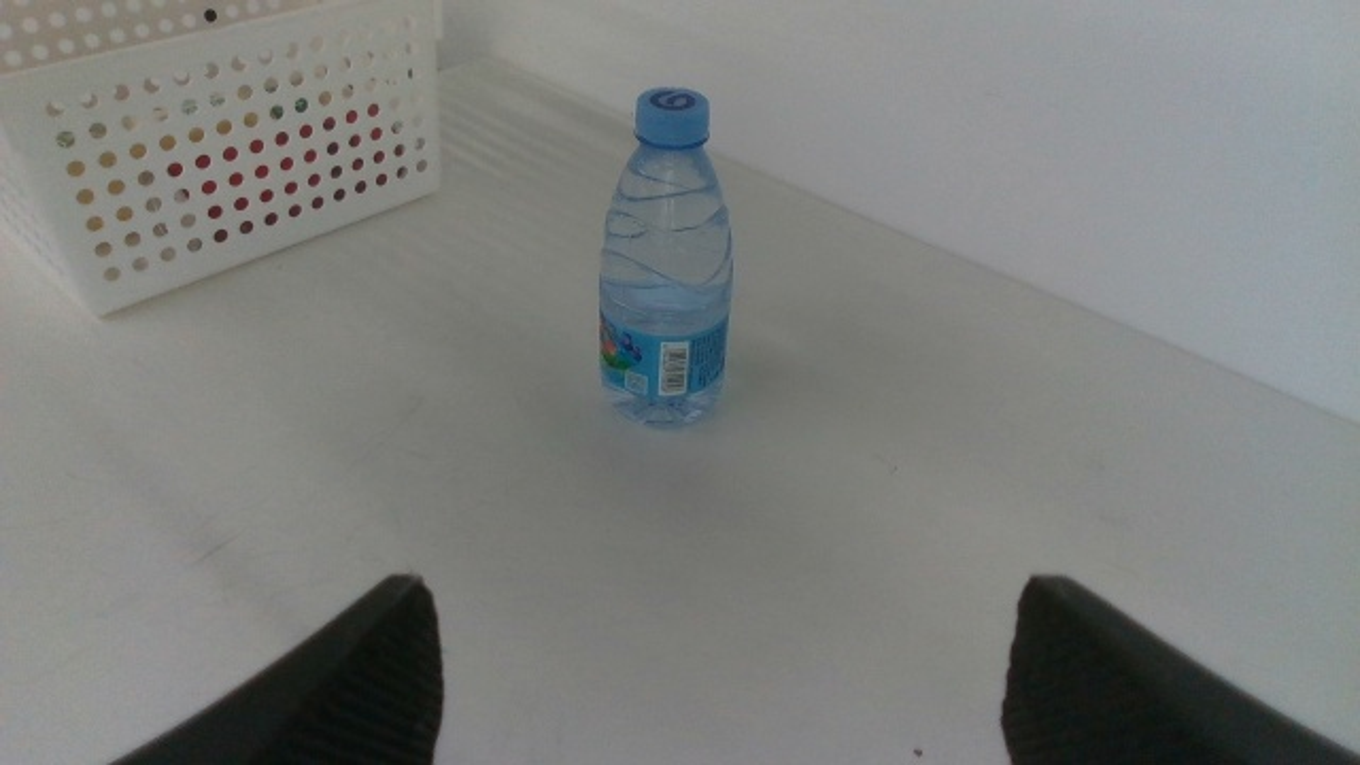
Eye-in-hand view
Prompt: Can you tell me if the bottle is too wide for a gripper that opens to 2.9 centimeters?
Response: Yes.

Prompt: When the bottle is moved to the basket located at (219,126), does it go right or left in the photo?
Response: Left.

